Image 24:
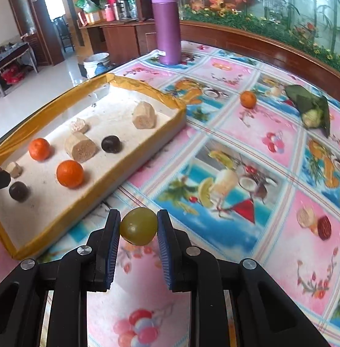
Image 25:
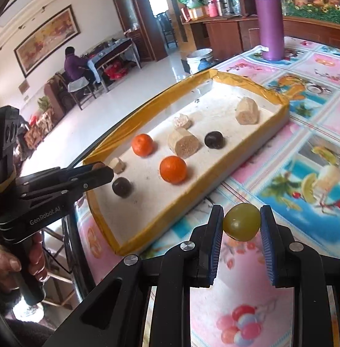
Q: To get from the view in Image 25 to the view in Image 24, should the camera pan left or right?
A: right
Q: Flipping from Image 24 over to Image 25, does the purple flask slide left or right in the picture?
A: right
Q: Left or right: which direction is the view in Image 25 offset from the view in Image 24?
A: left
